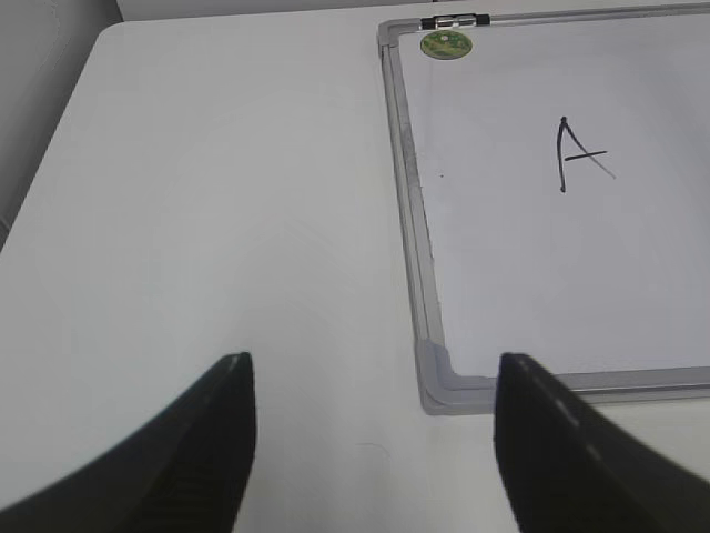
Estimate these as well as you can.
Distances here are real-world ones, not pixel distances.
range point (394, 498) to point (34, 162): 48.3 centimetres
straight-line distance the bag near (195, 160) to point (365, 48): not in view
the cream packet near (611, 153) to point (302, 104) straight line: not in the image
